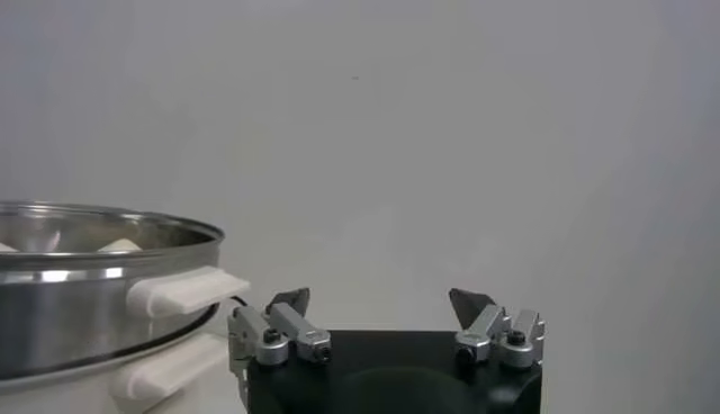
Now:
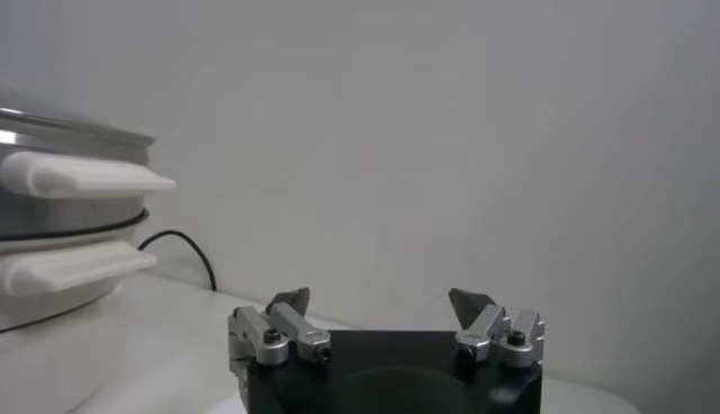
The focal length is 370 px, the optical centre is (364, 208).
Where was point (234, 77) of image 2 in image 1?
[278, 149]
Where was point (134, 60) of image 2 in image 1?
[188, 137]
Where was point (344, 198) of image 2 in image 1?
[384, 259]
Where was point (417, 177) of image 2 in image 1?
[452, 238]
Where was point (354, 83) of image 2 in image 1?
[389, 153]
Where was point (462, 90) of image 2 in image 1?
[491, 156]
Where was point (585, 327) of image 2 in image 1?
[629, 384]
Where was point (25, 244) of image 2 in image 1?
[140, 354]
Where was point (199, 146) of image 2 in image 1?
[247, 213]
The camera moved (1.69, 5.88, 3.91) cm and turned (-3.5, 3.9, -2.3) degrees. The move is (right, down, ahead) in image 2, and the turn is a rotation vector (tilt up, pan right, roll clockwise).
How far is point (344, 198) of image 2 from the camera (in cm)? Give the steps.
Match in image 1: (384, 259)
Lens distortion: small
Without the rotation = (384, 259) rotated by (3.5, -3.9, 2.3) degrees = (357, 236)
Parallax in y = 236 - 198 = 38 px
Pixels from centre = 236 - 208 = 28 px
Depth = (focal length * move down - pixels from centre * move ahead) / parallax = (370 * 5.88 - 28 * 3.91) / 38 = (2175.6 - 109.48) / 38 = 2066.12 / 38 = 54.4 cm
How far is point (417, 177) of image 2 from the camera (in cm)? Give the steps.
Match in image 1: (452, 238)
Lens distortion: small
Without the rotation = (452, 238) rotated by (3.5, -3.9, 2.3) degrees = (425, 218)
Parallax in y = 218 - 177 = 41 px
Pixels from centre = 218 - 208 = 10 px
Depth = (focal length * move down - pixels from centre * move ahead) / parallax = (370 * 5.88 - 10 * 3.91) / 41 = (2175.6 - 39.1) / 41 = 2136.5 / 41 = 52.1 cm
